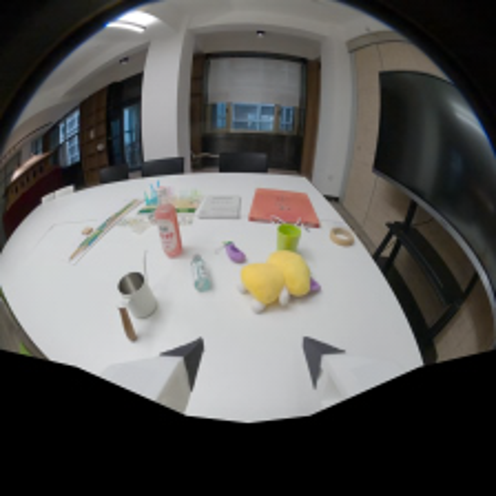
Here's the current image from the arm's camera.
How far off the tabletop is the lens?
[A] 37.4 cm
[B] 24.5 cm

[A] 37.4 cm

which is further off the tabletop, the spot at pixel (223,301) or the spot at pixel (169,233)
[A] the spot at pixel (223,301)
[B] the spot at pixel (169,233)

[B] the spot at pixel (169,233)

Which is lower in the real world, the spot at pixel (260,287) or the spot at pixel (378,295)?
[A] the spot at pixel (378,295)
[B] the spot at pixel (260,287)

[A] the spot at pixel (378,295)

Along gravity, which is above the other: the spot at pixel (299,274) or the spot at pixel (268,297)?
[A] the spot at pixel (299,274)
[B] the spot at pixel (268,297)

[A] the spot at pixel (299,274)

